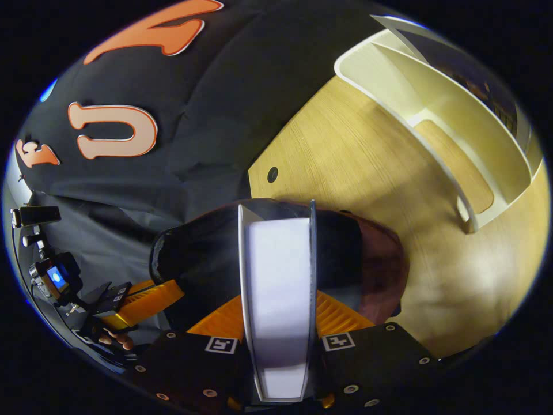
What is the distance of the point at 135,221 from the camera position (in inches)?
25.27

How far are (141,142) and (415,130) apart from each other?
0.677 m

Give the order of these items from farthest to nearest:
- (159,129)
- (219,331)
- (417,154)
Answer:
(159,129)
(417,154)
(219,331)

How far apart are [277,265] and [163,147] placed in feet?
1.932

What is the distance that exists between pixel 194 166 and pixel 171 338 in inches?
26.90

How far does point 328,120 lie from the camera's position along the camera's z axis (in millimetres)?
414

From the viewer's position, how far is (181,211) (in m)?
0.708

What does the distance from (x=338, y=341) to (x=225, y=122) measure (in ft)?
1.831

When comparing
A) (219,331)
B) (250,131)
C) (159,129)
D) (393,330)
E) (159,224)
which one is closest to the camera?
(393,330)

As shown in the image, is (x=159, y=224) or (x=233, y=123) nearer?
(x=233, y=123)

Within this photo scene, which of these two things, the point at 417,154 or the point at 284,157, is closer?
the point at 417,154

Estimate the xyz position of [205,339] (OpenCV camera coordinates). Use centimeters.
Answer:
(-3.4, 7.2, 6.3)

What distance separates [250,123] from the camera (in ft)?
1.622

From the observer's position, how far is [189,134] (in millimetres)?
471

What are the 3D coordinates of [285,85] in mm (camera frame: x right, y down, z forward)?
(26, -362, 386)

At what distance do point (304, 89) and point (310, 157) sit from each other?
23.3cm

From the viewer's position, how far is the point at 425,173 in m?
0.225

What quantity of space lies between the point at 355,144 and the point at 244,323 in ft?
1.281

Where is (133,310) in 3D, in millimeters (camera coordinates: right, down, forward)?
(-154, 125, 124)

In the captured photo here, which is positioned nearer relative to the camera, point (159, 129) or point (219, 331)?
point (219, 331)

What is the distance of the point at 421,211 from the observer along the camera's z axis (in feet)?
0.754

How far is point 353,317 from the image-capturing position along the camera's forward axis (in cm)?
8.7

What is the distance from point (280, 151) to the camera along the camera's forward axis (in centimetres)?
57.2
